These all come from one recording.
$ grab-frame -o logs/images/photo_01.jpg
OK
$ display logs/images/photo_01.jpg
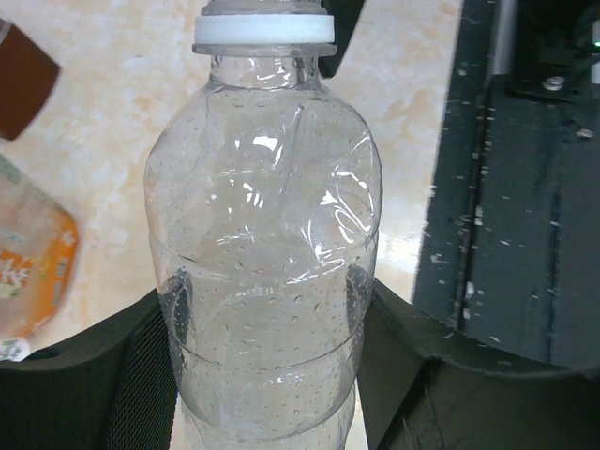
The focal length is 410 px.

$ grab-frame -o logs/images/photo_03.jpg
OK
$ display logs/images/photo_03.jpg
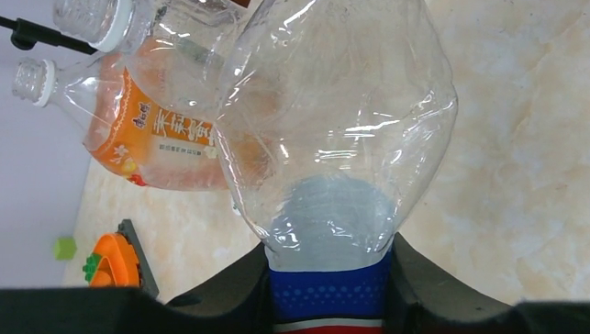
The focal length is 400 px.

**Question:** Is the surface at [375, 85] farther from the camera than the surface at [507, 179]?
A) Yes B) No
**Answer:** B

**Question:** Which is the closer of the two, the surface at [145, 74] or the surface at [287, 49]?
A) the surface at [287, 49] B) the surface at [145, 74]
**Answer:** A

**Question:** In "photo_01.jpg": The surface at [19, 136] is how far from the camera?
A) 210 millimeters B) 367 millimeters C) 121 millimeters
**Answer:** B

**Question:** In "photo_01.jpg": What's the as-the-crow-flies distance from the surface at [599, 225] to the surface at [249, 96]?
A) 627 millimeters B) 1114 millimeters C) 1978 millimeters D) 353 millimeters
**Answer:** D

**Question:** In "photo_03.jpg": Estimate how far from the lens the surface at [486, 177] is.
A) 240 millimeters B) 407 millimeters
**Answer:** A

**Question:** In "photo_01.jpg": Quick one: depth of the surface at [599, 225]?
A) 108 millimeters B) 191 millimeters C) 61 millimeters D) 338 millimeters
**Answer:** D

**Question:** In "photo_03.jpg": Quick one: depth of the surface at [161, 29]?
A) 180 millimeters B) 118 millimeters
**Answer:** A

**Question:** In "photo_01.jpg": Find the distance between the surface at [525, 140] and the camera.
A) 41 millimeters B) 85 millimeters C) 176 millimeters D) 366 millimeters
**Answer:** D

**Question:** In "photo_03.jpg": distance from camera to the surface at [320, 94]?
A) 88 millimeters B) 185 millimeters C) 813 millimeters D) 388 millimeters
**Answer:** A

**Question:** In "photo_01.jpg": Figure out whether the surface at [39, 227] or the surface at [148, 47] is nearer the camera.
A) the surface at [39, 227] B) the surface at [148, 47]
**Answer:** A

